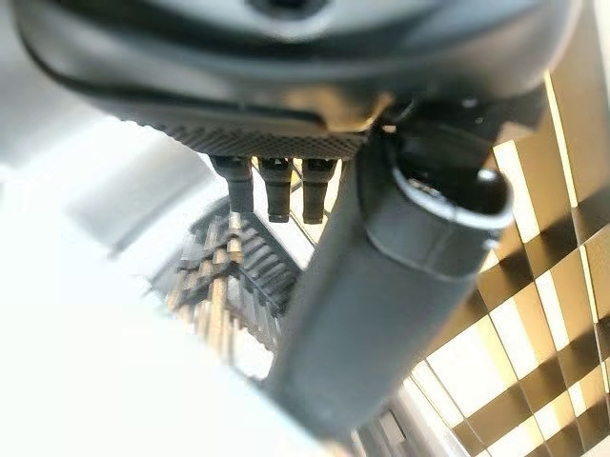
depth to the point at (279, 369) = 9cm.
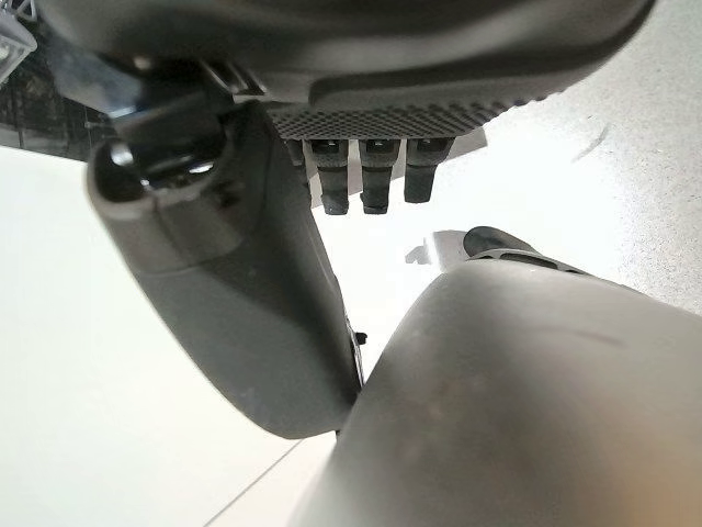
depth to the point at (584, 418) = 8cm.
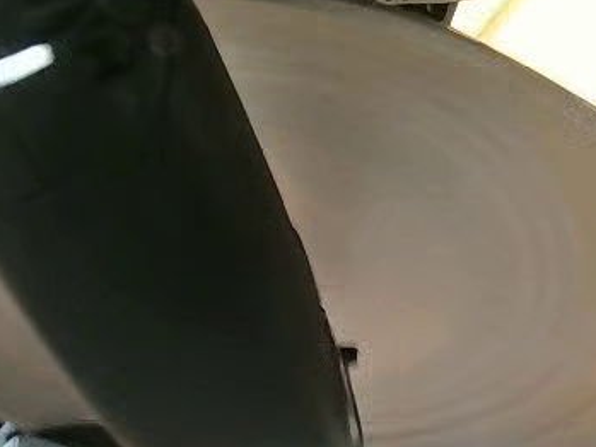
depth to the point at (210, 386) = 7cm.
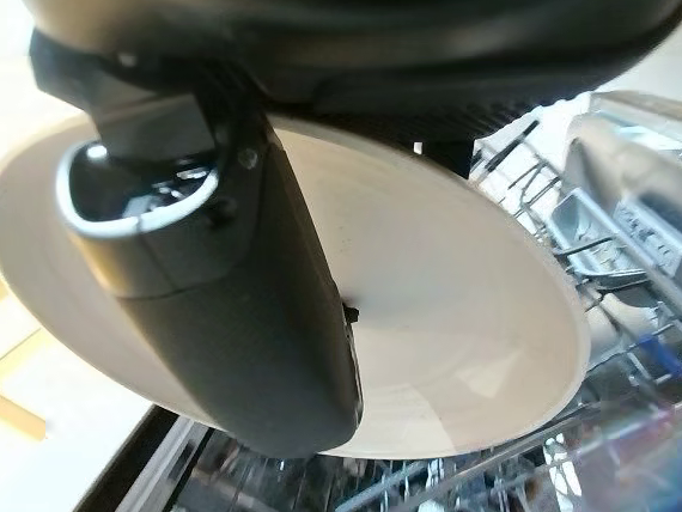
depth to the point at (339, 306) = 9cm.
